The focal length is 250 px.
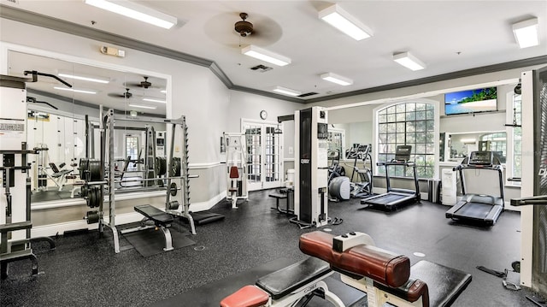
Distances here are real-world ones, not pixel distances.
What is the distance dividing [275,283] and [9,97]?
12.0ft

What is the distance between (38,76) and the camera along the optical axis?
383 cm

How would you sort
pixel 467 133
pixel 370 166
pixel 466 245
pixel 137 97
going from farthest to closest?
pixel 370 166 > pixel 467 133 > pixel 137 97 > pixel 466 245

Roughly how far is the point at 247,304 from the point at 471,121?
7.36 metres

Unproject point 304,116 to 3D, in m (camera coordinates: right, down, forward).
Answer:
(0.59, -0.69, 4.67)

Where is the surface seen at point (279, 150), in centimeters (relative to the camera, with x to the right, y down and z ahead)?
(20, -9, 898)

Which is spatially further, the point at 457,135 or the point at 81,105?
the point at 457,135

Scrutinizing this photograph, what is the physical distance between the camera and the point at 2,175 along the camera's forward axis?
2959mm

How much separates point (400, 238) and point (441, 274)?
5.07 feet

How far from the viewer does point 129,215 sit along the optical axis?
4676 mm

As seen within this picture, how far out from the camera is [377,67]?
239 inches

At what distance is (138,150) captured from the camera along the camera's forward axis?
491 cm

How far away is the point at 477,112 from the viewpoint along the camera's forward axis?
6.24m

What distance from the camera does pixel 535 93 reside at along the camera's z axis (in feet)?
7.91

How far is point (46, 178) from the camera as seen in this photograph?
13.0 ft

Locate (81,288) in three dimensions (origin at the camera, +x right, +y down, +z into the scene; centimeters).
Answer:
(-194, 137, 252)

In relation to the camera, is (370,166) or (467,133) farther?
(370,166)

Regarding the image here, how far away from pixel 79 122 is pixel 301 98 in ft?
23.7

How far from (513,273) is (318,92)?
698cm

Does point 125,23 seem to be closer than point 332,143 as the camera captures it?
Yes

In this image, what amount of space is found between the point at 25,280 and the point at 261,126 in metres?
6.71

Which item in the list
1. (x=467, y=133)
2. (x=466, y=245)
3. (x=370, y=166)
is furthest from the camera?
(x=370, y=166)

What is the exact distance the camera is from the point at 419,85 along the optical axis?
7.21 m
